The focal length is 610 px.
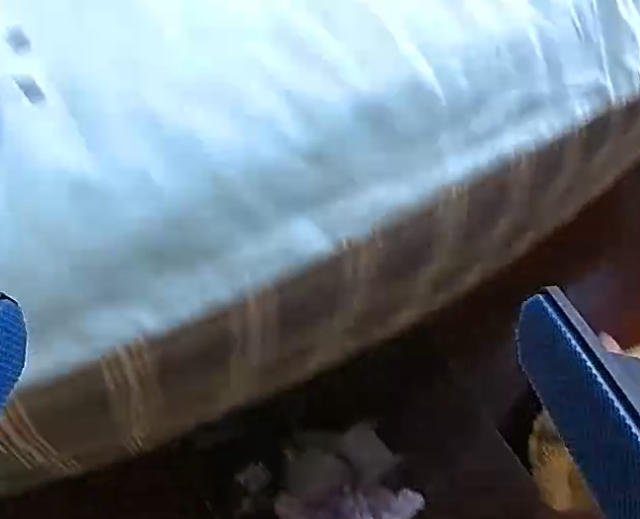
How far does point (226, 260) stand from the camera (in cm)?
16.1

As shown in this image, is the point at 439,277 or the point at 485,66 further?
the point at 439,277

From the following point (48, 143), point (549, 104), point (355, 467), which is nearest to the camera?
point (48, 143)

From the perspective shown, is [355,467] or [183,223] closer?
[183,223]

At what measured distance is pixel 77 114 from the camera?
0.459 feet

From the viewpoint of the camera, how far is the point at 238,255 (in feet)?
0.535

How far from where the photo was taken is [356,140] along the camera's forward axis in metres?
0.174

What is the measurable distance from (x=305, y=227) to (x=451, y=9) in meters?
0.095

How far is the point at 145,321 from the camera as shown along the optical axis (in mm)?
155

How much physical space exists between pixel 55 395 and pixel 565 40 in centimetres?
22.2

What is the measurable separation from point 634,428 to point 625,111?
0.232 m

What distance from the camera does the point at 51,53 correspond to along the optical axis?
0.144 m

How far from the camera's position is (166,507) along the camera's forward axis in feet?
1.701

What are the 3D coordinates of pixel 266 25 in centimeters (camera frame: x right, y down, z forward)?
(-1.6, -6.9, 16.9)

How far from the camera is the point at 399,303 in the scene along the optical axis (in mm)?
247

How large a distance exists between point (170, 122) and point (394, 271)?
0.330 ft

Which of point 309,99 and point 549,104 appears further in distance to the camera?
point 549,104

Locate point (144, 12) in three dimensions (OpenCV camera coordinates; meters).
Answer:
(-0.051, -0.070, 0.160)

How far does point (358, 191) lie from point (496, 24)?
8.5 centimetres

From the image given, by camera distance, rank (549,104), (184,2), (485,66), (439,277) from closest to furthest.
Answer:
(184,2), (485,66), (549,104), (439,277)

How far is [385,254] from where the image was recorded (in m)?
0.201

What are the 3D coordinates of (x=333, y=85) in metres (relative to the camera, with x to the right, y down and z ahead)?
(0.004, -0.050, 0.169)

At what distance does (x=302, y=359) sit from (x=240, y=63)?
4.71 inches
